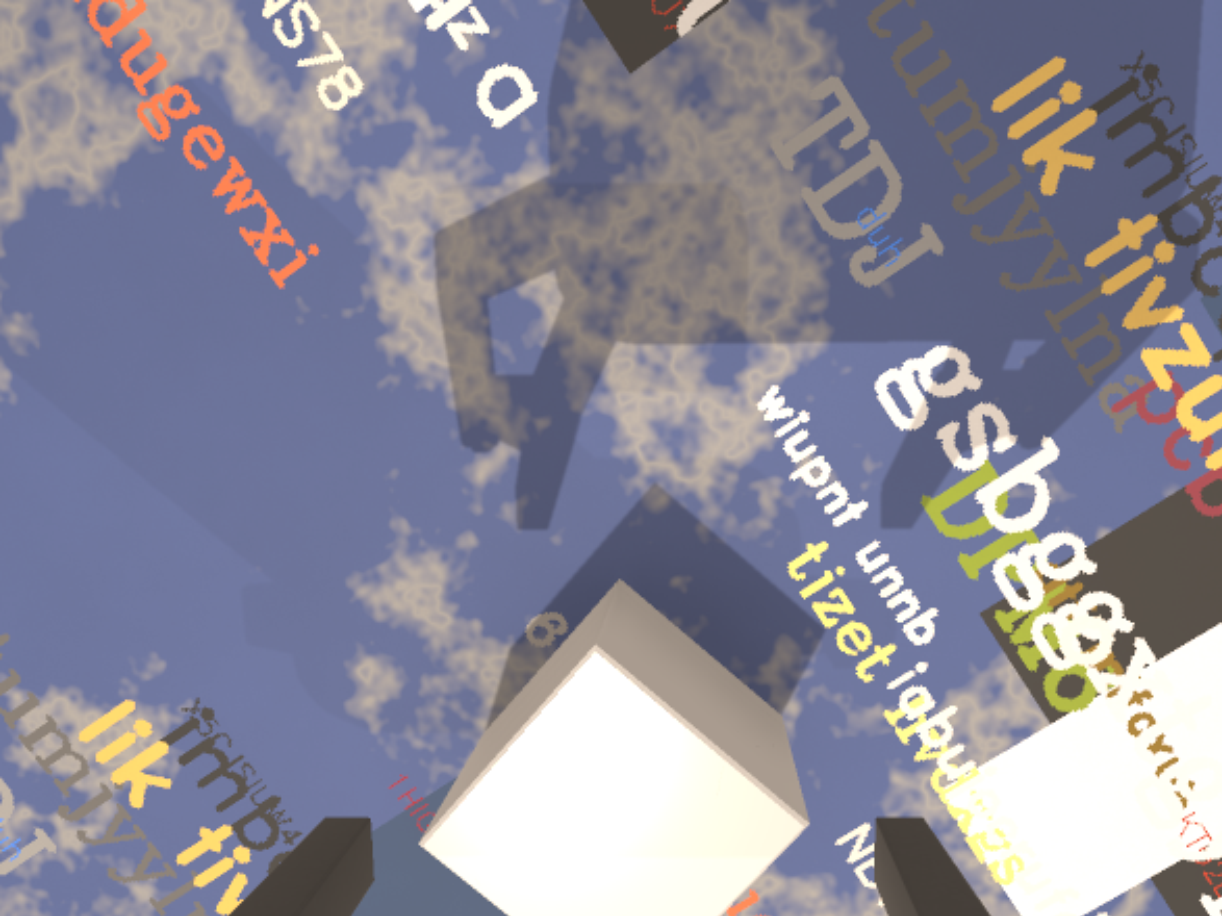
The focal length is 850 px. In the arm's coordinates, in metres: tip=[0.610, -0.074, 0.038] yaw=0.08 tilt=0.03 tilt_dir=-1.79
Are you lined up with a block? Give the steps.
Block: at (623, 798)
Where the gripper would land: (636, 753)
Gap right in the image ≈ -0.002 m
Gap up in the image ≈ -0.008 m
Image right, in the arm's axes = (cos(yaw), sin(yaw)) = (cos(0.08), sin(0.08)) = (0.997, 0.080)
Image up, in the arm's axes = (-sin(yaw), cos(yaw)) = (-0.080, 0.997)
Move = gap right × image right + gap up × image up = -0.002 × (0.997, 0.080) + (-0.008) × (-0.080, 0.997) = (-0.001, -0.008) m
Goal = tip + move = (0.610, -0.074) + (-0.001, -0.008) = (0.609, -0.082) m
Length of the move = √((-0.001)² + (-0.008)²) = 0.008 m
Lined up (within 0.02 m)? 0.008 < 0.02, so yes
